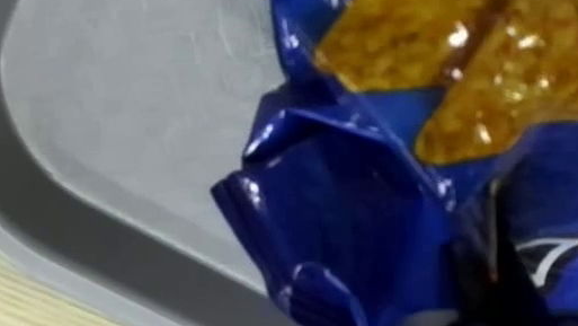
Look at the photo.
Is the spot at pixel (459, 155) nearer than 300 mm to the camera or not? yes
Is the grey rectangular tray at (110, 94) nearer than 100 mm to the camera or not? no
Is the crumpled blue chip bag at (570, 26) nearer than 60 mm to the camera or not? no
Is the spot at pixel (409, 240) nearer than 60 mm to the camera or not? no
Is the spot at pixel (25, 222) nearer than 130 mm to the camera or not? no
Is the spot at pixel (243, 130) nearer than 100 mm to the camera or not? no
